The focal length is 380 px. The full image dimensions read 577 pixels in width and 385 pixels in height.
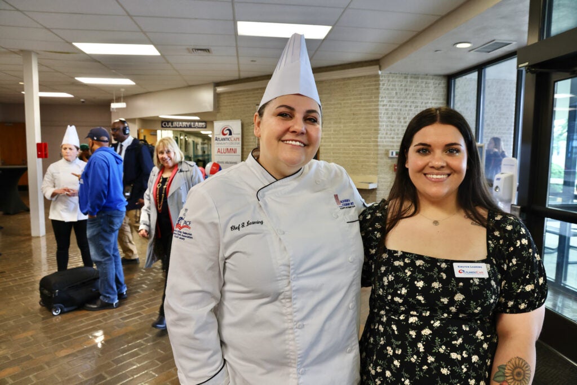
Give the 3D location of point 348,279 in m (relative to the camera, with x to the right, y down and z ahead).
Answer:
(0.21, 0.30, 1.34)

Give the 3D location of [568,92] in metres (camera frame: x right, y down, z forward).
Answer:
(2.37, -0.84, 3.23)

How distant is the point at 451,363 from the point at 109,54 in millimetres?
8095

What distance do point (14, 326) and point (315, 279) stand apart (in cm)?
365

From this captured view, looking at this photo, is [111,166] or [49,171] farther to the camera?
[49,171]

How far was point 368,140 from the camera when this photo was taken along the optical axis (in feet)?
26.0

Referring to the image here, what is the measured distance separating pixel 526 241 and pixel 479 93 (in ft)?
21.3

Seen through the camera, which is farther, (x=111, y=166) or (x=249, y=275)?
(x=111, y=166)

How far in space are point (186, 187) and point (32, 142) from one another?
19.0 ft

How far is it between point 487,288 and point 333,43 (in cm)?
608

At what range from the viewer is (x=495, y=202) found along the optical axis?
150 cm

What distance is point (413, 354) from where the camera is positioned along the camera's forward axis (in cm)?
129

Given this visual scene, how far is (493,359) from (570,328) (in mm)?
2496

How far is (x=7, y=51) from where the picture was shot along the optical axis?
24.0 feet

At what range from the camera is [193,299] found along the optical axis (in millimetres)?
1229

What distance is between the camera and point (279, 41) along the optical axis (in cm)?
658

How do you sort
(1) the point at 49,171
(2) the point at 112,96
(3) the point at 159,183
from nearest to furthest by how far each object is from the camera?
(3) the point at 159,183 < (1) the point at 49,171 < (2) the point at 112,96

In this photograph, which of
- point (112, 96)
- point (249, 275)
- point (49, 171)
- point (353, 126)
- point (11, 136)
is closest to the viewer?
point (249, 275)

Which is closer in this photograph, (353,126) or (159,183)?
(159,183)

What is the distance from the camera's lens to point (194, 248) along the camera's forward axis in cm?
123

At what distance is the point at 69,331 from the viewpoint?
11.5ft

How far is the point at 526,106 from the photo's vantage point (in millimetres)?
3545

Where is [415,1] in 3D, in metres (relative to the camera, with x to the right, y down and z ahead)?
(1.57, -2.37, 4.74)
